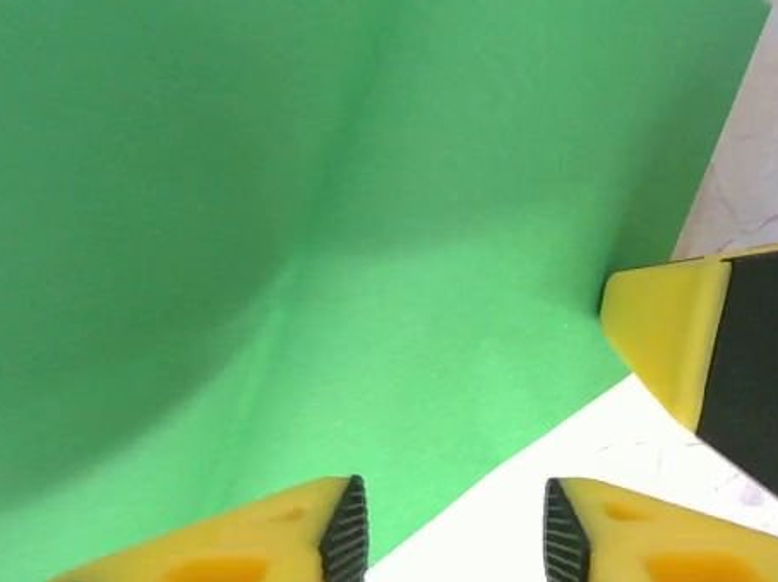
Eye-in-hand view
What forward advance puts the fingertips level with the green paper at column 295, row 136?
Around 4.8 cm.
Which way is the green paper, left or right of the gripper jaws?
Left.
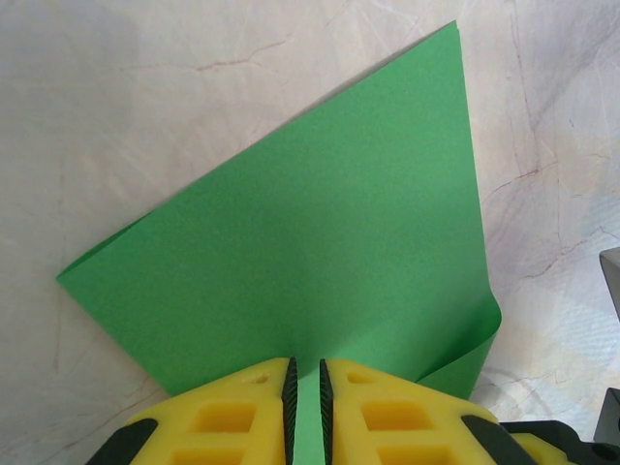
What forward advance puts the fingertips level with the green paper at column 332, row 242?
Around 1.0 cm.
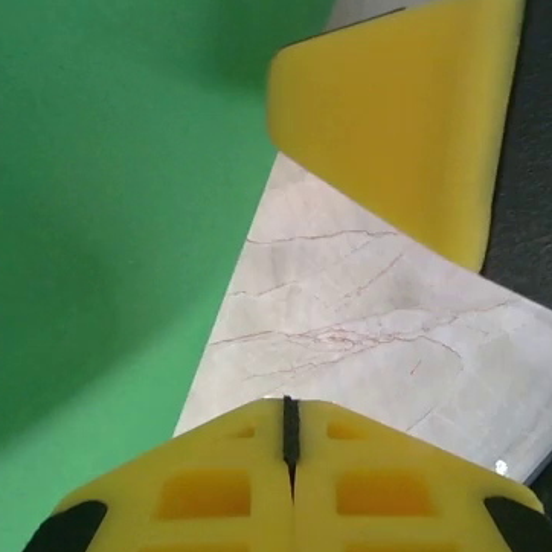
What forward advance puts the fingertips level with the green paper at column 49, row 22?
Around 2.8 cm.
